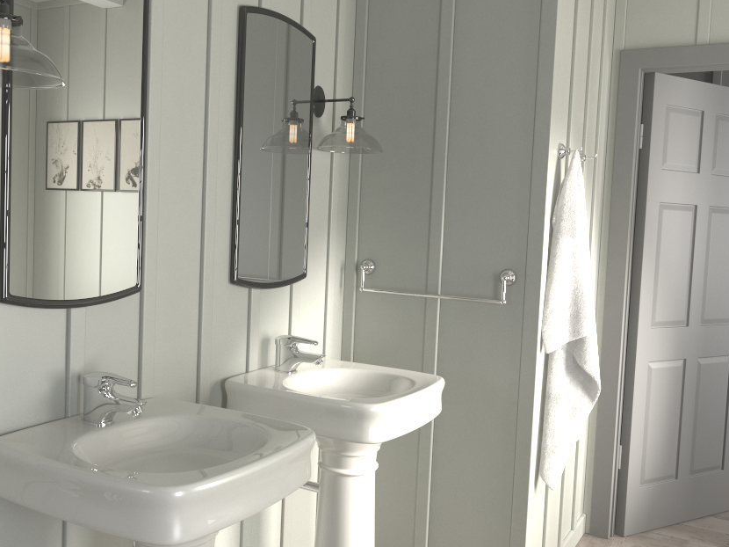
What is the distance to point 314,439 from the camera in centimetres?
180

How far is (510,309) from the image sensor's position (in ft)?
8.92

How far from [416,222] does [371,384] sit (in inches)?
25.3

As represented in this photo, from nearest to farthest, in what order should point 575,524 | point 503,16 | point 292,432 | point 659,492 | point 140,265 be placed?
point 292,432, point 140,265, point 503,16, point 575,524, point 659,492

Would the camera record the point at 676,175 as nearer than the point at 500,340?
No

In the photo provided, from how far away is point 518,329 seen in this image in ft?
8.89

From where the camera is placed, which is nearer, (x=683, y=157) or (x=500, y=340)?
(x=500, y=340)

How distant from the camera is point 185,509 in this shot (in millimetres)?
1410

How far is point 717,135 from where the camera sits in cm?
375

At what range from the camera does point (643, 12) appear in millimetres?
3449

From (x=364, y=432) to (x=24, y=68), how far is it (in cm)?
125

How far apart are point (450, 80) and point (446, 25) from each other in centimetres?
19

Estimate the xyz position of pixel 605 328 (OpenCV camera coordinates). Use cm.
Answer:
(109, 25, 355)

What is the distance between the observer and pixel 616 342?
353 centimetres

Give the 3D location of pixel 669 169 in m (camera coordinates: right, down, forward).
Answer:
(1.39, -0.47, 3.59)

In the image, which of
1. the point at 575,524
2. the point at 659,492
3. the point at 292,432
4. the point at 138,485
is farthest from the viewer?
the point at 659,492

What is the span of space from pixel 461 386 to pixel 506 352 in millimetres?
213

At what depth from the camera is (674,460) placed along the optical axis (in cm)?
377

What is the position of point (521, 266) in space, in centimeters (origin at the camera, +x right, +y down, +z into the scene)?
(54, -2, 270)

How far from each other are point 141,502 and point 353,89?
6.40 feet

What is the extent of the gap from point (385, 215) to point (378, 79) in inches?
20.2

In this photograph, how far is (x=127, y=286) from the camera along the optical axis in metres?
1.95

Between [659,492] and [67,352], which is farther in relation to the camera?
[659,492]
